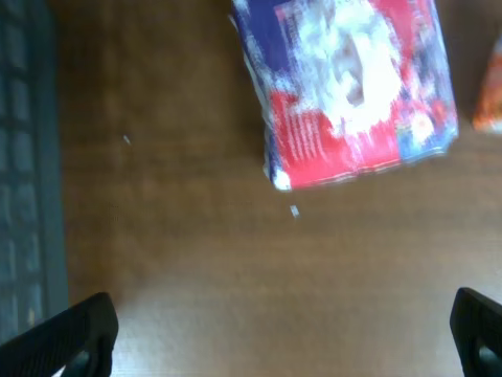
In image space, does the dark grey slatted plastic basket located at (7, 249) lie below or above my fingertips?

The dark grey slatted plastic basket located at (7, 249) appears above the fingertips in the image.

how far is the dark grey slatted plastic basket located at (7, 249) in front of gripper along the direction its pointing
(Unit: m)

Close to 0.110 meters.

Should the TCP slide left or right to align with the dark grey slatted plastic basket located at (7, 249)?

It's left for the dark grey slatted plastic basket located at (7, 249).

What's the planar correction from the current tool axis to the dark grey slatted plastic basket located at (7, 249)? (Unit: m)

To center the dark grey slatted plastic basket located at (7, 249) on the tool axis, the gripper moves 0.183 meters left and 0.060 meters down.

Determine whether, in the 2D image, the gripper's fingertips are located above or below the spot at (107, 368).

In the 2D image, the gripper's fingertips are above the spot at (107, 368).

